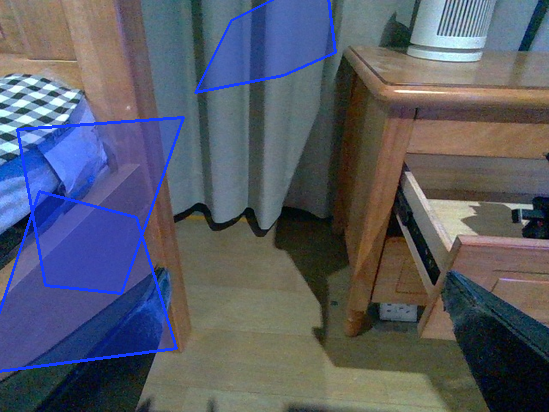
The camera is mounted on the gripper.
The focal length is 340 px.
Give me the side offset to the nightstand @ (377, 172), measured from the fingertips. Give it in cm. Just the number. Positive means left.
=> -14.5
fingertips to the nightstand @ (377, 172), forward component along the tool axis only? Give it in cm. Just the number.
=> 38.9
